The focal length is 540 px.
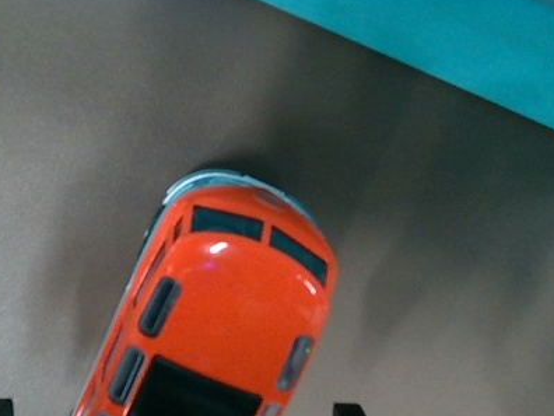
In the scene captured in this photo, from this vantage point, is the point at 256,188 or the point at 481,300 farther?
the point at 481,300

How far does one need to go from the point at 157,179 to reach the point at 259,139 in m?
0.034

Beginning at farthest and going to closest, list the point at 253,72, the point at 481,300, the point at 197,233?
the point at 481,300 → the point at 253,72 → the point at 197,233

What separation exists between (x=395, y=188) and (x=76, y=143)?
0.102m

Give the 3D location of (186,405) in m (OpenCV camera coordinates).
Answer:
(-0.021, 0.045, 0.122)

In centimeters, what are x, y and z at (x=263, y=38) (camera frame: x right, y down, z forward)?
(-0.4, -5.2, 16.7)

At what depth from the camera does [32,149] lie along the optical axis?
0.160 metres

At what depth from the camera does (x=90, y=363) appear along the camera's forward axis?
17.2cm

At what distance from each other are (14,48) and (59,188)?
0.044 m

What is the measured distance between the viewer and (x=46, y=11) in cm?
15.6

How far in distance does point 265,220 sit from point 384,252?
65 mm

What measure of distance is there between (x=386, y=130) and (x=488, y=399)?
0.331 ft

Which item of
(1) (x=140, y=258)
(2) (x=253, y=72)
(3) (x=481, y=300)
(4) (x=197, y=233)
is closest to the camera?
(4) (x=197, y=233)

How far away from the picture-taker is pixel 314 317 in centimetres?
12.8

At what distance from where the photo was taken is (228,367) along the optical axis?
0.402 ft

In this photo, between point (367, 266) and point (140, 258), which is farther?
point (367, 266)

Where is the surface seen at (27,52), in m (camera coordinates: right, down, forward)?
(-0.075, -0.047, 0.156)

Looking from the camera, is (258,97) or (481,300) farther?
(481,300)

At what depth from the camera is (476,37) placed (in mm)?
120

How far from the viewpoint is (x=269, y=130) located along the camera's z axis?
171 millimetres

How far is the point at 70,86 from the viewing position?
0.160 meters

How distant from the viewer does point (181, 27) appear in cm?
16.3

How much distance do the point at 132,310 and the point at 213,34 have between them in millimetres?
88
